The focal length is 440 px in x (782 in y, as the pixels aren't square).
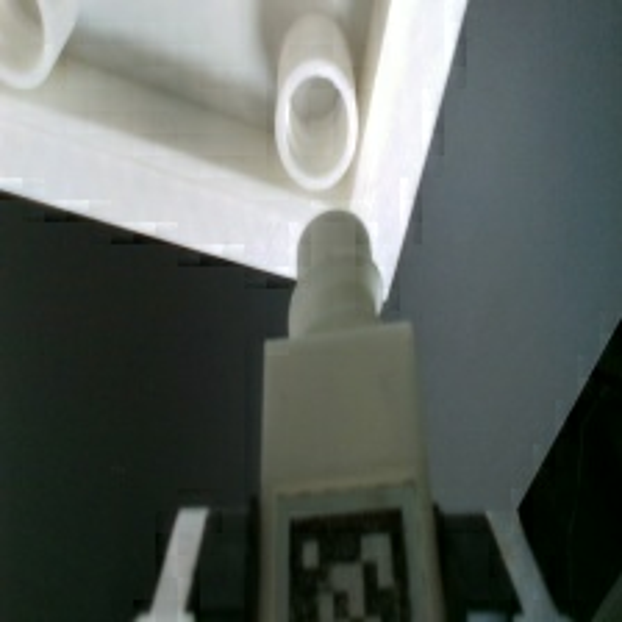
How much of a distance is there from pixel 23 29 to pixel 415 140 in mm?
153

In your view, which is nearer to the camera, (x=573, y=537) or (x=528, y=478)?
(x=528, y=478)

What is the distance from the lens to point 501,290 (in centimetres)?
24.2

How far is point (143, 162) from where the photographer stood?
0.175 meters

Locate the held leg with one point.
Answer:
[345,390]

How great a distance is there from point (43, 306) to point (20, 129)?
0.296 ft

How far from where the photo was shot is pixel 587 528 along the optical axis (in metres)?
1.012

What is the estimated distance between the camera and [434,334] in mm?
254

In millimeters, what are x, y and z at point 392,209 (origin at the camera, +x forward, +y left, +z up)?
(185, -33, 23)

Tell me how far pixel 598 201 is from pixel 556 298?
3.7 centimetres

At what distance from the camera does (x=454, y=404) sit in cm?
27.8

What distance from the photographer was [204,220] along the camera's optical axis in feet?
0.607

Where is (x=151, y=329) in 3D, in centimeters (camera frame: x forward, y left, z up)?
(24.9, 9.3, -0.7)

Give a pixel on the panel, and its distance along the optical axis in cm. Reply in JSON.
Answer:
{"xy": [167, 154], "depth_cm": 17.3}

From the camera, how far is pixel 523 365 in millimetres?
265

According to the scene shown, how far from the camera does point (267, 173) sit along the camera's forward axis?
18.1cm

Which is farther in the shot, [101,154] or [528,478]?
[528,478]

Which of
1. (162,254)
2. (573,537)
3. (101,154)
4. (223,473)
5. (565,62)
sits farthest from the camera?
(573,537)

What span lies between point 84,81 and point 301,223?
0.305ft
